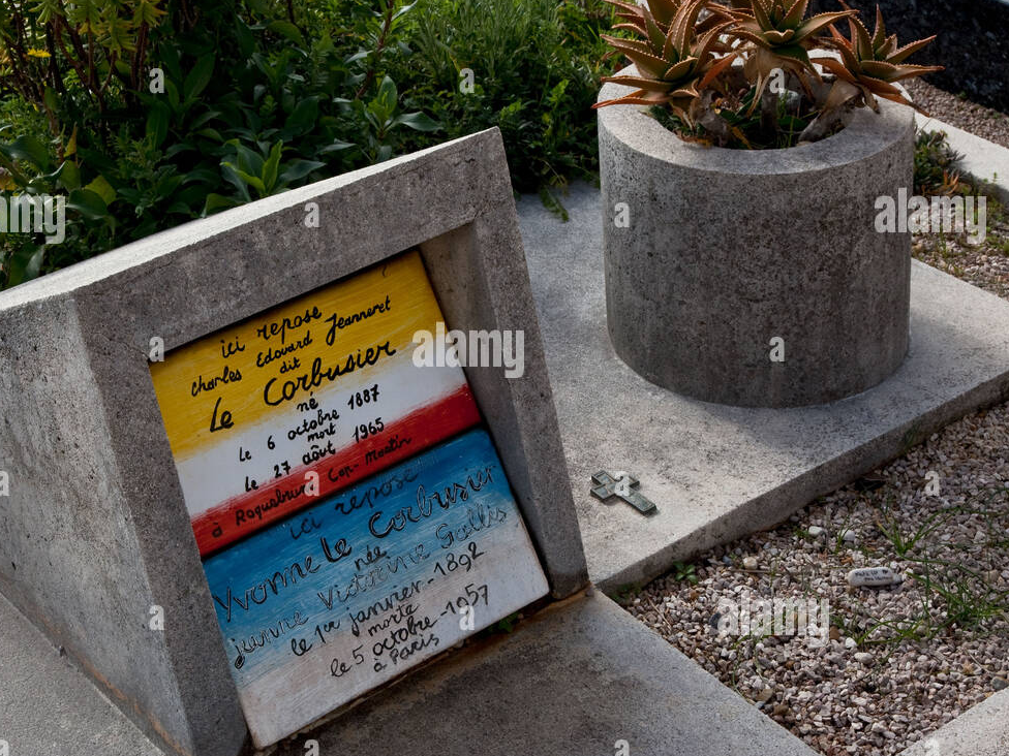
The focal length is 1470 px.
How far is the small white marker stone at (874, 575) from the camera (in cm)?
360.2
